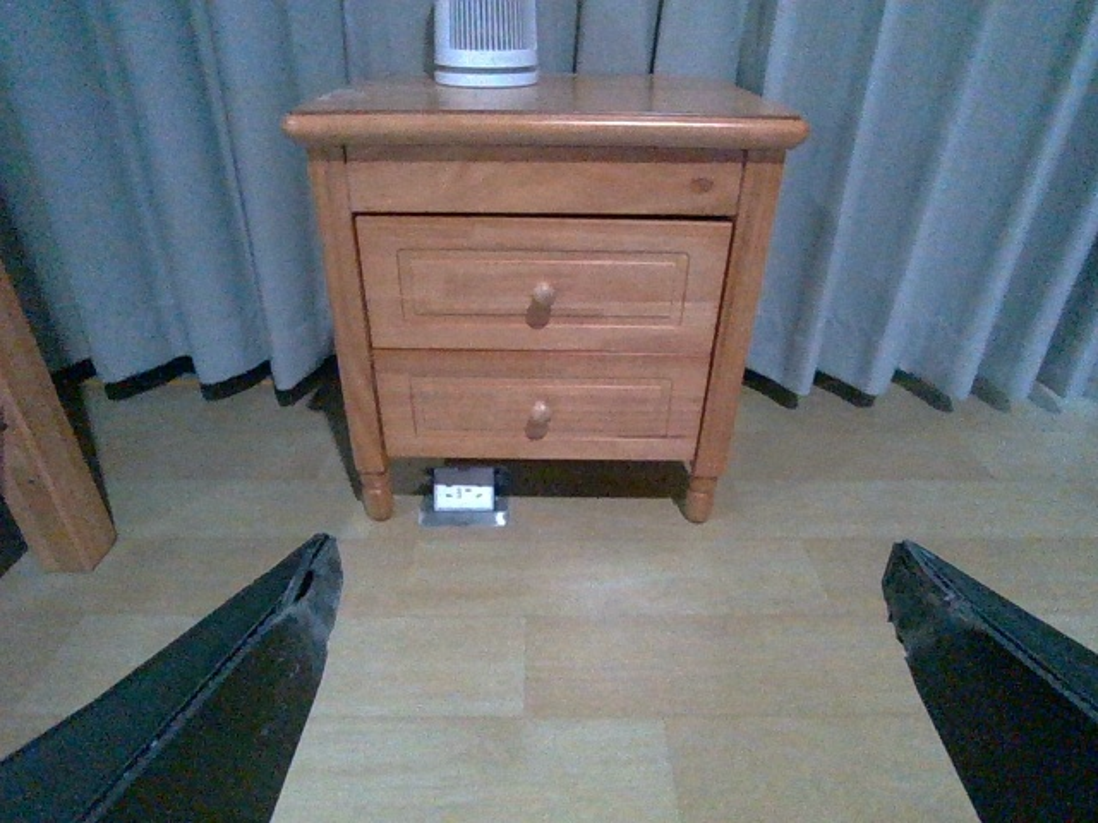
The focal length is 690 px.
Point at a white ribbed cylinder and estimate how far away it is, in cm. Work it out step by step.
Pixel: (488, 45)
Opposite edges: (434, 44), (537, 44)
Size in the image = 537 - 434 = 103 px
Physical size ≈ 11.1 cm
Distance = focal length · physical size / size in the image = 690 · 11.1 / 103 = 74.4 cm
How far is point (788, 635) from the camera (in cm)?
75.1
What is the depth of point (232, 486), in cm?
94.5
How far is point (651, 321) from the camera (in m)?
0.720
